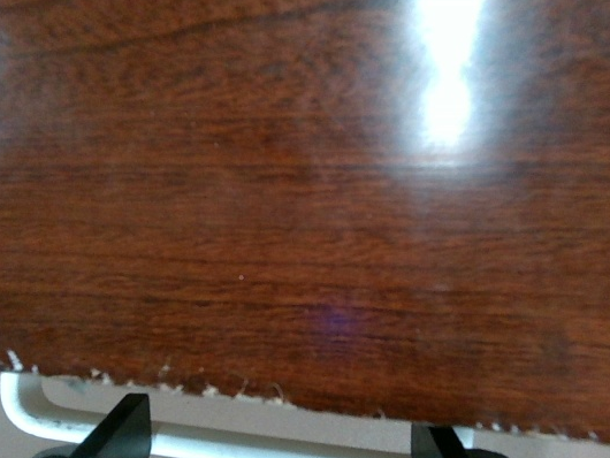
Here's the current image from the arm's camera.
What's the depth of the spot at pixel (x=74, y=207) in this frame? Round it. Don't use digits. Eleven centimetres
is the spot at pixel (x=577, y=435) nearer to camera compared to the spot at pixel (x=89, y=59) Yes
Tell me the distance from the viewpoint to the spot at pixel (x=275, y=227). Round it. Don't use digits. Ten centimetres
Would the spot at pixel (x=187, y=8) be farther from the viewpoint than the spot at pixel (x=33, y=382)? No
is the spot at pixel (x=67, y=415) further away than 40 centimetres from cam No
Estimate how far the spot at pixel (x=577, y=435) lies from the spot at pixel (x=89, y=59) in the physical scene. Round it. Don't use digits. Fourteen centimetres
